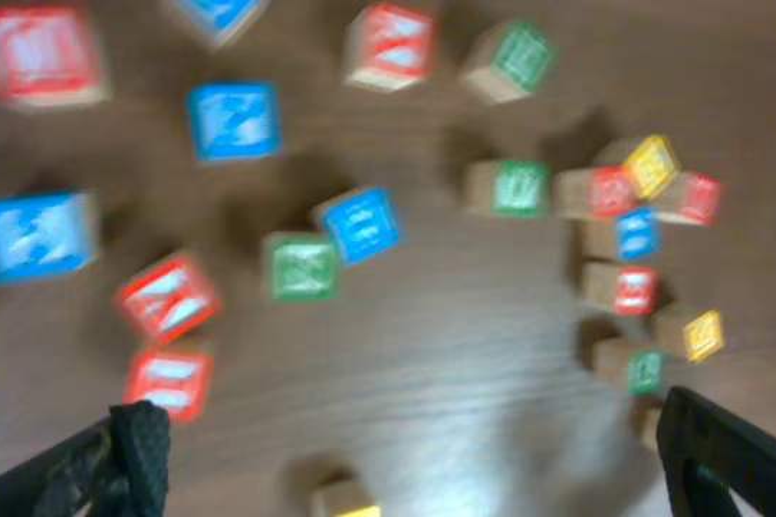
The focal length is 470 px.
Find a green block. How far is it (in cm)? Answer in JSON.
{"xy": [528, 55], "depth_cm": 25.3}
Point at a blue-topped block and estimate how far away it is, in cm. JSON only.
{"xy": [35, 230], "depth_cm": 18.3}
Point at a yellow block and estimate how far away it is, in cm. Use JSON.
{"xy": [703, 331], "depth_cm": 34.3}
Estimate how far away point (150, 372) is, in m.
0.207
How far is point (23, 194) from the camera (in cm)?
20.4
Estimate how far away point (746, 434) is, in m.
0.069
